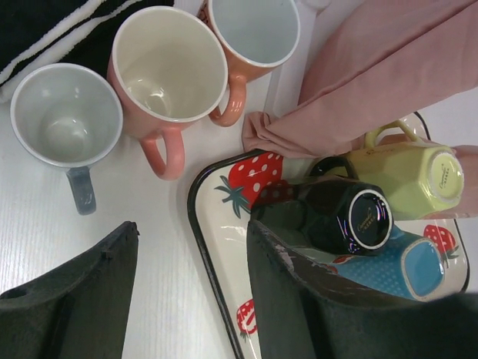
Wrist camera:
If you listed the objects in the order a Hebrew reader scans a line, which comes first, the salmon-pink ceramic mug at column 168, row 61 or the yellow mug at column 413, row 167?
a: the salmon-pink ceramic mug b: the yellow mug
b
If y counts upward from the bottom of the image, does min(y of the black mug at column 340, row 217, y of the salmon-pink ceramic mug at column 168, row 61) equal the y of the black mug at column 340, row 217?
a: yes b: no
a
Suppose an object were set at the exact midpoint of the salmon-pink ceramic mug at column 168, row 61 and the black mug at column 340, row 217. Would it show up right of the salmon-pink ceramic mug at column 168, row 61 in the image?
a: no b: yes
b
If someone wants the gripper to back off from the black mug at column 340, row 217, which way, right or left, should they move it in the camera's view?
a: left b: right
a
